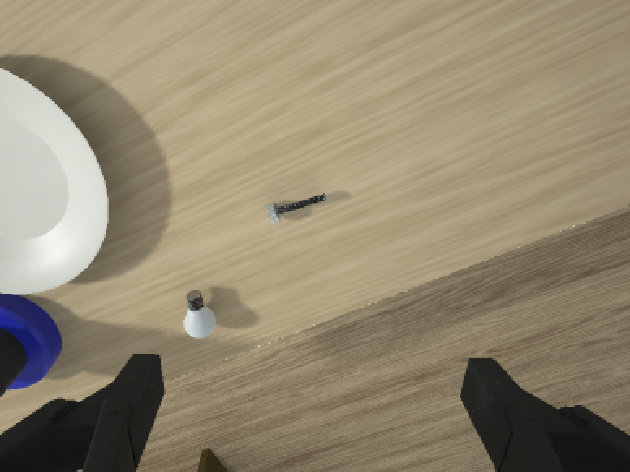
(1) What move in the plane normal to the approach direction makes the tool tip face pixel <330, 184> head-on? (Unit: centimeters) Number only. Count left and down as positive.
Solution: [-2.2, -1.0]
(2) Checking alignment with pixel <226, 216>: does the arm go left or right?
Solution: left
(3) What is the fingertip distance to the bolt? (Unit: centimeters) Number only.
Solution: 15.2
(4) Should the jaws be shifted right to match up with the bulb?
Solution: No
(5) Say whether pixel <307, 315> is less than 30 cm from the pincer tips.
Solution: Yes
